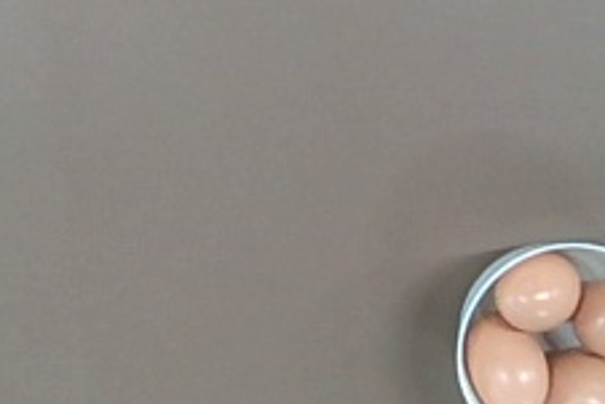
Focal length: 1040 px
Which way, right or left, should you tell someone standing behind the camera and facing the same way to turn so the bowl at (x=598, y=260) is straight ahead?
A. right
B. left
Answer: A
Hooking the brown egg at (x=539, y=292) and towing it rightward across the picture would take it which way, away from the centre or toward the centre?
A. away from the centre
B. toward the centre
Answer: A
